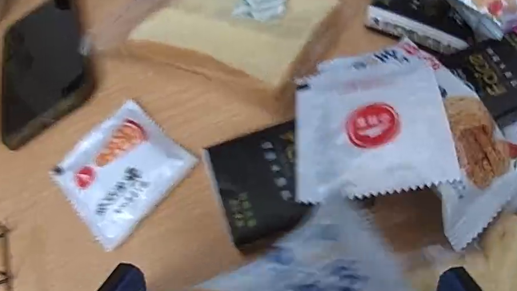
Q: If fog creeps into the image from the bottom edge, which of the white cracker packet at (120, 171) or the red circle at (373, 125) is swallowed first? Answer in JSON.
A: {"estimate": "the white cracker packet"}
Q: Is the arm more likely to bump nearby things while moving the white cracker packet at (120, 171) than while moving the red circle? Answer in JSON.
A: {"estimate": "yes"}
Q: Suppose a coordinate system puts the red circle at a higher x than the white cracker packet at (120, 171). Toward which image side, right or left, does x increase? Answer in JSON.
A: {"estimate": "right"}
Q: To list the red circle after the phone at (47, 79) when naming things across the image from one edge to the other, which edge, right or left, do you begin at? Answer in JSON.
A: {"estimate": "left"}
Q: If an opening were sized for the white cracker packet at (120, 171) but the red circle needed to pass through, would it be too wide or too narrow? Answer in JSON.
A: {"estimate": "too wide"}
